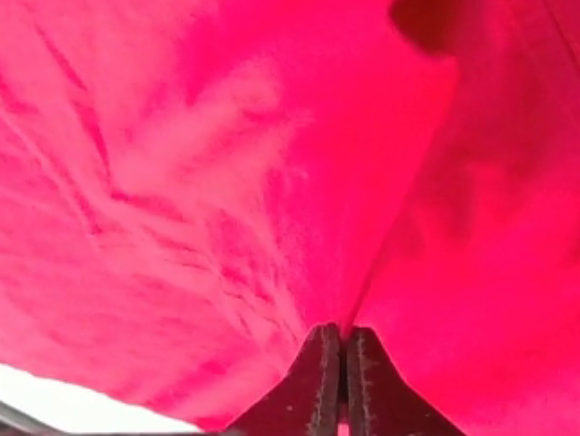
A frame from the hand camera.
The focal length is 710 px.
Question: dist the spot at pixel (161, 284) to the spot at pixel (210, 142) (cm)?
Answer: approximately 11.1cm

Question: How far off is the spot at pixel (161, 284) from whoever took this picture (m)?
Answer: approximately 0.288m

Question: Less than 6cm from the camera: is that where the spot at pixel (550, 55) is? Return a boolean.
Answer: false

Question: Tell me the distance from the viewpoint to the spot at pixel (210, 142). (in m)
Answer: approximately 0.193m

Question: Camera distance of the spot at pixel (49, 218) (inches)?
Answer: approximately 12.3in

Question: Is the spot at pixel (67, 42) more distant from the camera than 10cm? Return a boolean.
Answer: true

